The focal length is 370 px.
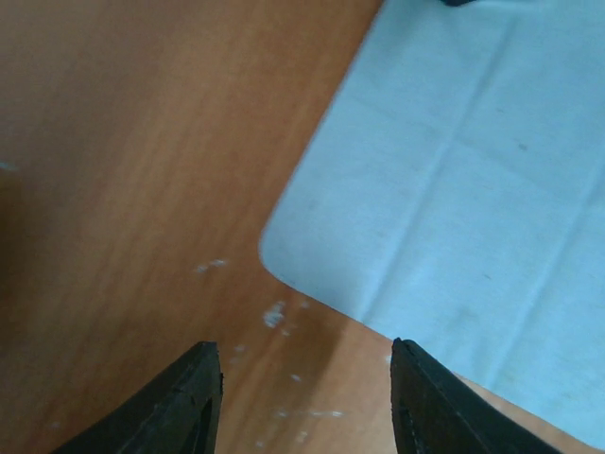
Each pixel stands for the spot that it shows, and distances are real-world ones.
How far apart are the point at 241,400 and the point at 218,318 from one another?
2.7cm

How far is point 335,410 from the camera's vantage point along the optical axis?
0.388 ft

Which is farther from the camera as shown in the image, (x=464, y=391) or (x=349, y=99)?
(x=349, y=99)

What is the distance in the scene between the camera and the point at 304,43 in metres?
0.121

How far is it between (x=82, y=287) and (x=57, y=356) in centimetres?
2.3

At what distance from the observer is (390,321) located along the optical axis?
0.120 m

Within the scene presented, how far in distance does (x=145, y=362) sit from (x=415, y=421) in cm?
8.3

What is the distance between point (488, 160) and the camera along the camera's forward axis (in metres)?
0.122

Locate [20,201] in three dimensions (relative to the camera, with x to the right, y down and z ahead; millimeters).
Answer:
(-88, -8, 115)

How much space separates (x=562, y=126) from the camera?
123 mm

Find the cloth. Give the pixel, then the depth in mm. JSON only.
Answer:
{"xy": [454, 189], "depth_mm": 122}

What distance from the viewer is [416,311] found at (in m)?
0.120

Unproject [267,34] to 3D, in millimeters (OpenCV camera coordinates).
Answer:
(-11, -63, 120)

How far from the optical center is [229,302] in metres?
0.118

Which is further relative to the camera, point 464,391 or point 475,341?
point 475,341

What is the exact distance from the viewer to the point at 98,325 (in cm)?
11.6

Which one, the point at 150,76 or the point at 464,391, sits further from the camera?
the point at 150,76

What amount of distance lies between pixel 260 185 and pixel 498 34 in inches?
3.75
